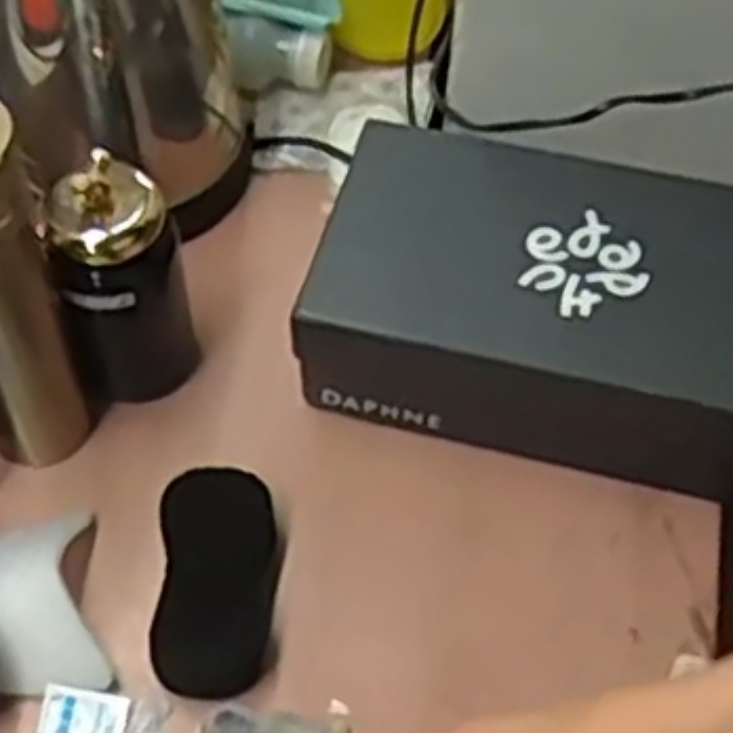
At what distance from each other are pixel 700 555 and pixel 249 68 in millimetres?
457

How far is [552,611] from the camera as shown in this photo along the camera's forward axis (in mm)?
692

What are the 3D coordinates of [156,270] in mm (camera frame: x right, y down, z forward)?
(-121, -54, 727)

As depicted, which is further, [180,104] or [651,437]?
[180,104]

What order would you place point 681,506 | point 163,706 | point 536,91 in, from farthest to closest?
point 536,91 → point 681,506 → point 163,706

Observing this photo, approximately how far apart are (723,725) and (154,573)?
0.374 m

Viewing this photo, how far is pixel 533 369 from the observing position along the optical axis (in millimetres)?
684

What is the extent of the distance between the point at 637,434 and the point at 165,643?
0.286 m

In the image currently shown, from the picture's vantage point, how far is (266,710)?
0.649 meters

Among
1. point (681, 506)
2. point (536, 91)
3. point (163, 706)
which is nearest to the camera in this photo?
point (163, 706)

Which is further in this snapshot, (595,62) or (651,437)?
(595,62)

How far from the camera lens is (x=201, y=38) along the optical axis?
0.777m

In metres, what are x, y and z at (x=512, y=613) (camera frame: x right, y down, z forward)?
(0.082, 0.139, 0.692)

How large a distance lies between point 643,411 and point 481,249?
5.12 inches

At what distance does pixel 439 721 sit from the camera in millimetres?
659

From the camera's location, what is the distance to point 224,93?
84.3cm

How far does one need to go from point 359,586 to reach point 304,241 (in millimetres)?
263

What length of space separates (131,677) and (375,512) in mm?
168

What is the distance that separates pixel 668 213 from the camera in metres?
0.738

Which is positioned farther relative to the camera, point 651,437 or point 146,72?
point 146,72

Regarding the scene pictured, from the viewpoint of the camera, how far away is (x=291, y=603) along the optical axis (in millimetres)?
686

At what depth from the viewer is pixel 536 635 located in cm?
68.6

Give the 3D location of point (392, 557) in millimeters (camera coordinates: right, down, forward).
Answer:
(15, 109, 705)
